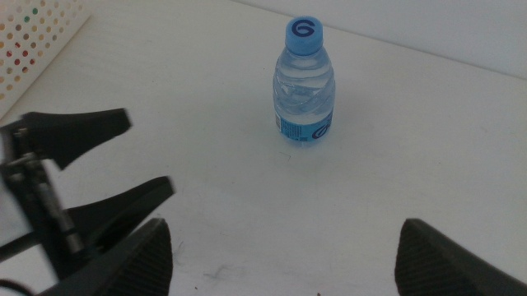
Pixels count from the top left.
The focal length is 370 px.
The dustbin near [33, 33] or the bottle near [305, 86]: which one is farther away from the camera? The dustbin
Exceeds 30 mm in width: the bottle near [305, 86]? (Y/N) Y
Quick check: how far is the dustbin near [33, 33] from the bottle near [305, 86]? 384 mm
